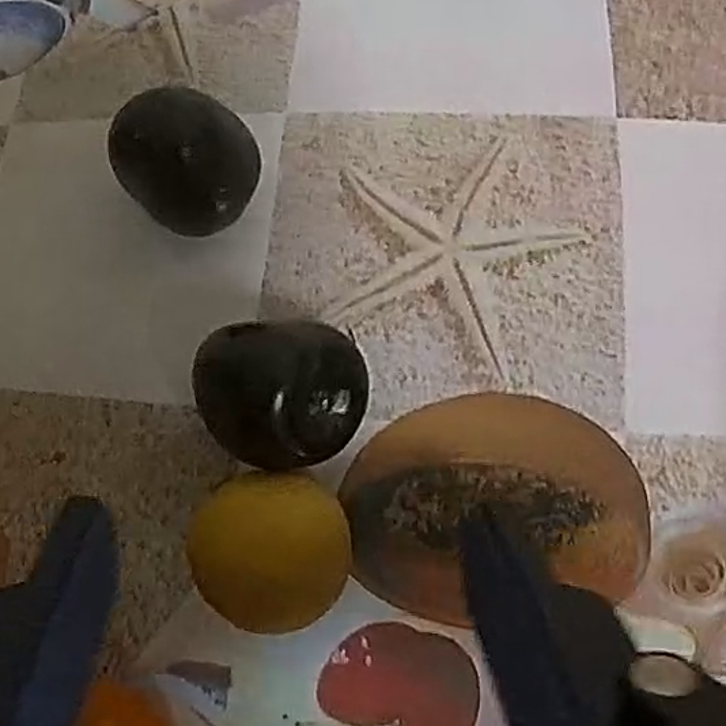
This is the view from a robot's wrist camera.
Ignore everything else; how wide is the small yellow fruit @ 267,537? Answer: 2.5 cm
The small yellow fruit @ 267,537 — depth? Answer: 12.1 cm
